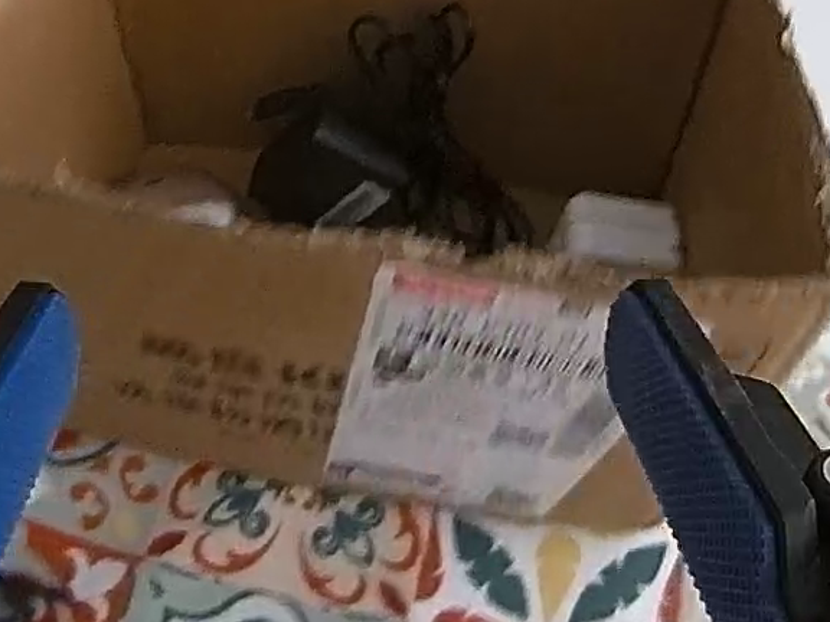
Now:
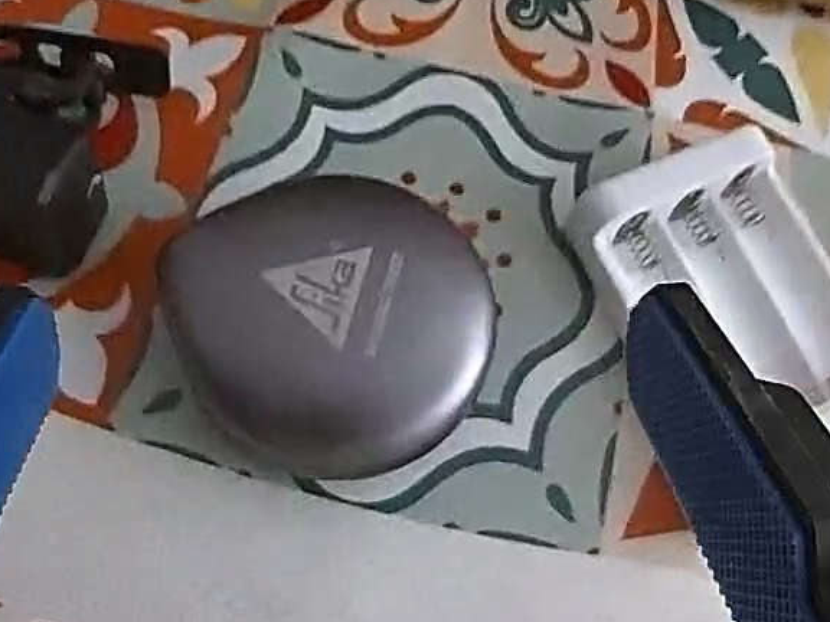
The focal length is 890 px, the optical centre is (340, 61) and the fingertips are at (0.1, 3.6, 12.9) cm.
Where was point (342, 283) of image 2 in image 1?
out of view
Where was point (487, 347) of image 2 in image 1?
out of view
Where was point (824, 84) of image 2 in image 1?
[558, 583]
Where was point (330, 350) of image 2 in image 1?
out of view
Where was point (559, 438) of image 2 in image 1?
out of view
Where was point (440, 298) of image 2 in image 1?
out of view
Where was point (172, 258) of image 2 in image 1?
out of view
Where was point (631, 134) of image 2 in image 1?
out of view
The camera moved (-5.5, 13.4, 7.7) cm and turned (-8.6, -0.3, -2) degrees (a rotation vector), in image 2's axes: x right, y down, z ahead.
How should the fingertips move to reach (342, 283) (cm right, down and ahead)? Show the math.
Same point in image 1: out of view, so can't triangulate
Depth by eye ~ 14.3 cm
Right of the camera = (x - centre x) * depth / focal length = (342 - 340) * 14.3 / 890 = 0.0 cm
Down from the camera = (y - centre y) * depth / focal length = (283 - 61) * 14.3 / 890 = 3.6 cm
Offset = (right, down, depth) - fingertips = (0.0, 3.6, 14.3) - (0.1, 3.6, 12.9) = (-0.1, 0.0, 1.4) cm
Would closing now pinch that exact spot? maybe
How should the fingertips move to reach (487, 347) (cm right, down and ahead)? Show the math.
Same point in image 1: out of view, so can't triangulate
Depth by eye ~ 14.3 cm
Right of the camera ~ 2.5 cm
Down from the camera ~ 4.8 cm
Offset = (right, down, depth) - fingertips = (2.5, 4.8, 14.3) - (0.1, 3.6, 12.9) = (2.4, 1.2, 1.4) cm
Would closing now pinch that exact spot? maybe
